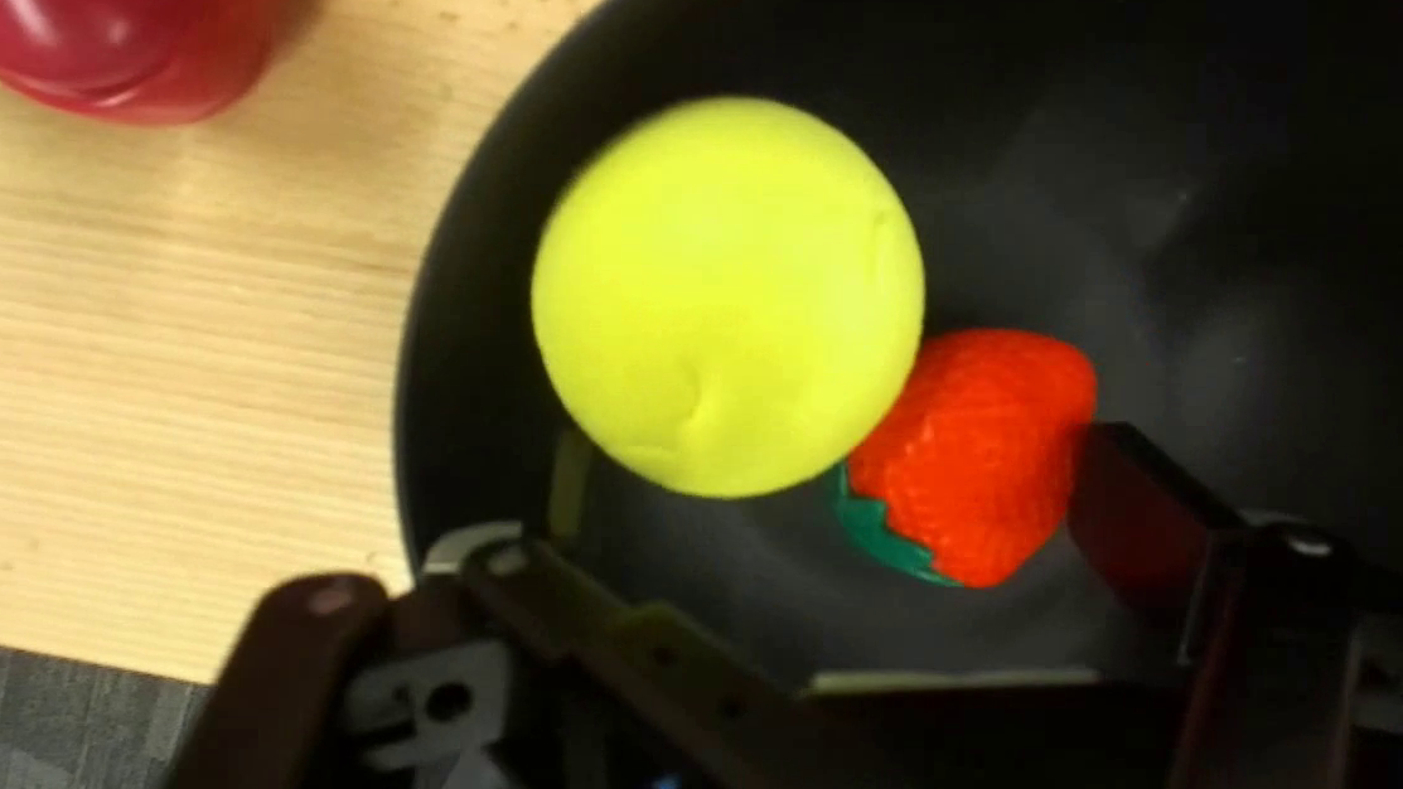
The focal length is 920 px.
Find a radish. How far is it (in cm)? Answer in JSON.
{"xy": [135, 44], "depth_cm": 14.4}
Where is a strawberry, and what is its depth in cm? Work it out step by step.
Position in the image: (991, 450)
Edge pixels: (918, 544), (1055, 340)
Size in the image = sqrt((1055 - 918)^2 + (544 - 340)^2) = 246 px
Physical size: about 4.3 cm
Distance from the camera = focal length * physical size / size in the image = 920 * 4.3 / 246 = 16.1 cm
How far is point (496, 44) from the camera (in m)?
0.18
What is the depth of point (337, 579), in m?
0.11
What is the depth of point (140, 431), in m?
0.22
